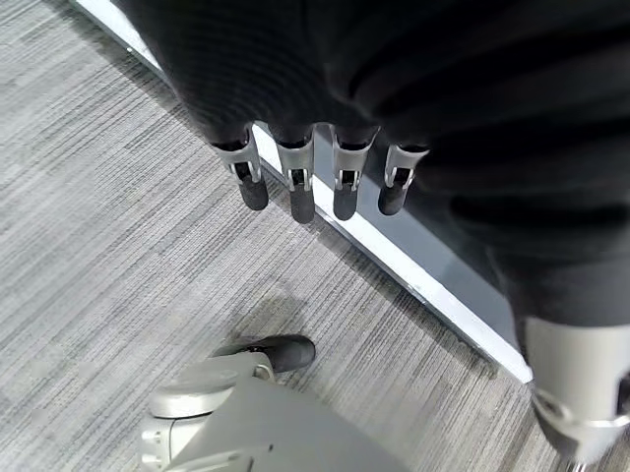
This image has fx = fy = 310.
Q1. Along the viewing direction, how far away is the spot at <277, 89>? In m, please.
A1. 0.073 m

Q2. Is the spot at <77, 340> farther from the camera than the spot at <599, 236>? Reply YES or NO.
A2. YES

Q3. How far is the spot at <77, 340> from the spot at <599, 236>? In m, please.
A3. 0.668 m

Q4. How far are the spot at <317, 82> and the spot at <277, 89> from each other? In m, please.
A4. 0.010 m

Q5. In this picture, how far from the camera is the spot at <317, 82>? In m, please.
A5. 0.070 m

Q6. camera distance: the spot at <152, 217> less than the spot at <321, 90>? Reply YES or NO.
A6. NO

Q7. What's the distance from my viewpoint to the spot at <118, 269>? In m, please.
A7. 0.545 m

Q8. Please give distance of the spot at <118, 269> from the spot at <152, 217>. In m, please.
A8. 0.108 m

